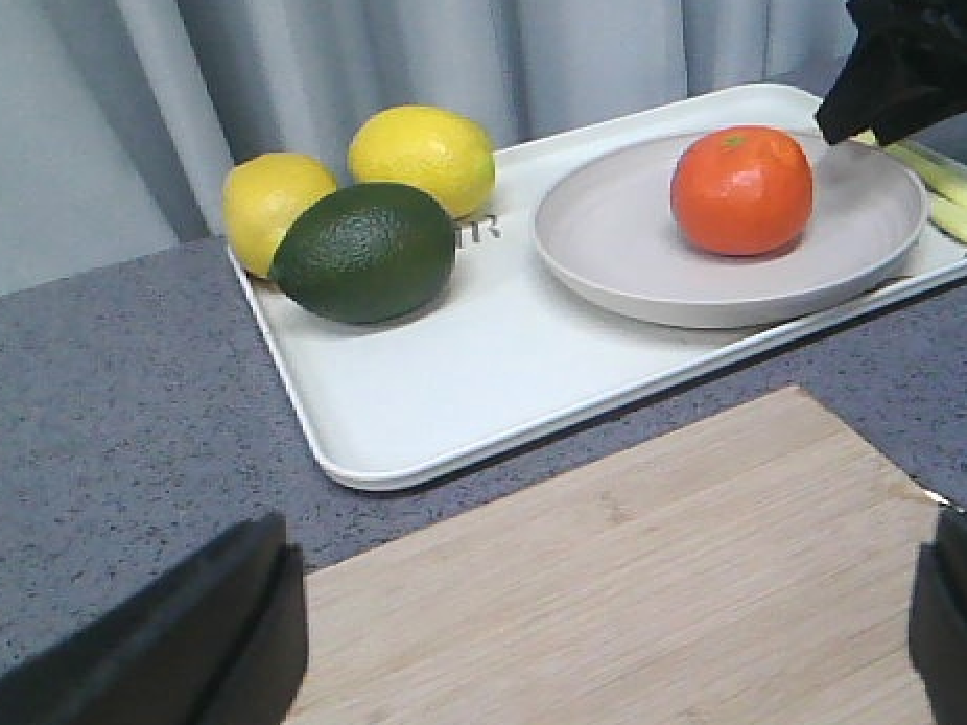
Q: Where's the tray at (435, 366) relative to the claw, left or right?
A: left
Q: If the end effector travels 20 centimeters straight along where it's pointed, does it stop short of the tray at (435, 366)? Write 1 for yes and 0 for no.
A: 1
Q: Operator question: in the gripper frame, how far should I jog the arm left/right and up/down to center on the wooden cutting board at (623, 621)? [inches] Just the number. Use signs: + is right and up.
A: 0.3, -4.9
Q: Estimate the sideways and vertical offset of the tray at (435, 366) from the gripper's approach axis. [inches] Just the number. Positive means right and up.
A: -2.9, -4.1
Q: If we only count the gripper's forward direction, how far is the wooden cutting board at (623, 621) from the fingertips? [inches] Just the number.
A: 6.9
